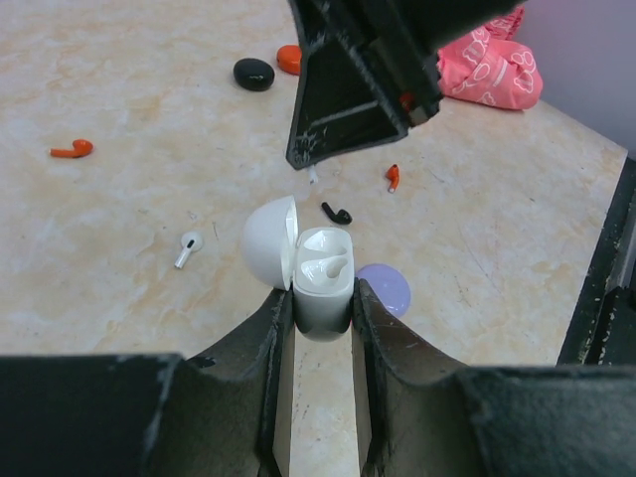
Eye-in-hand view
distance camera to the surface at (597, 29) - 0.607 metres
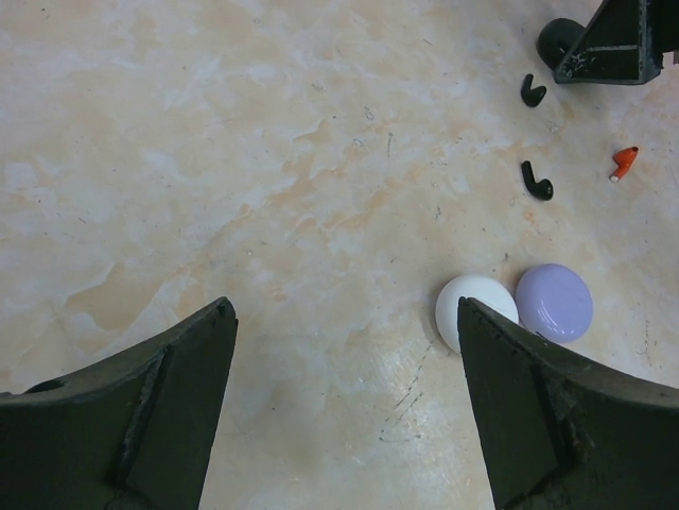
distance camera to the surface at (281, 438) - 0.201 metres
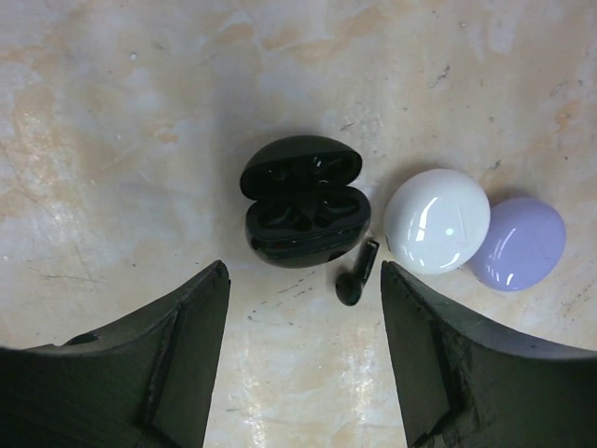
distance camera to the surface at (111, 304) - 0.158 metres
